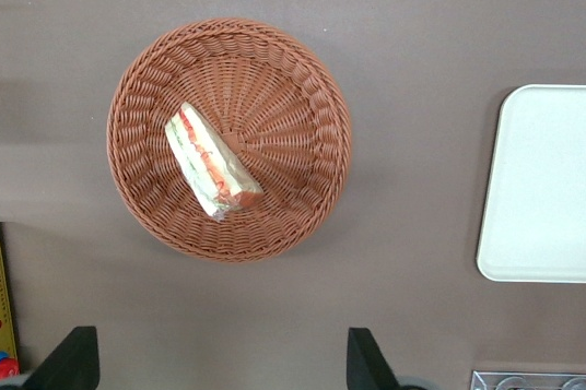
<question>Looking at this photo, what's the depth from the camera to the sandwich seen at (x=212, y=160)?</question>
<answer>463 millimeters</answer>
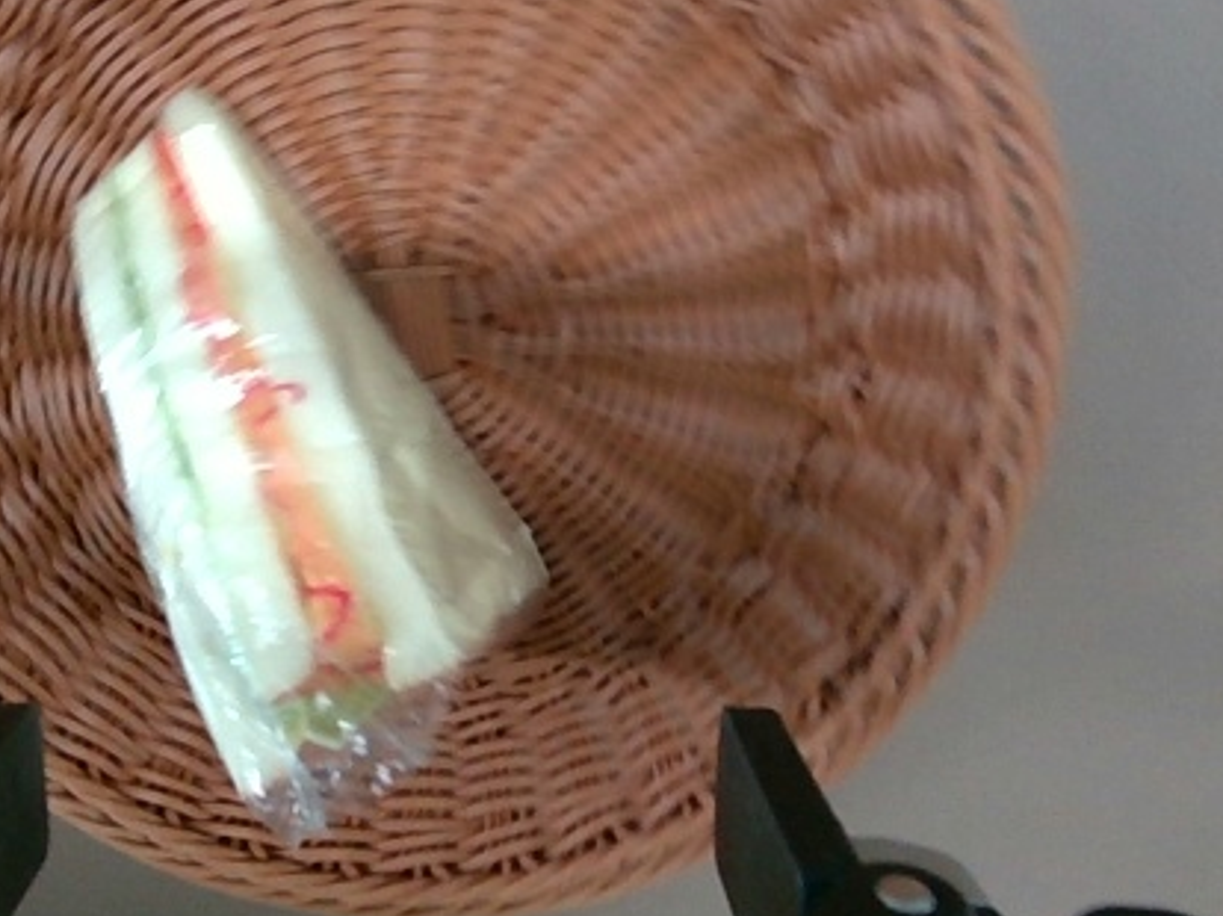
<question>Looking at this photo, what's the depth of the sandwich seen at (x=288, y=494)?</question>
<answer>205 millimeters</answer>
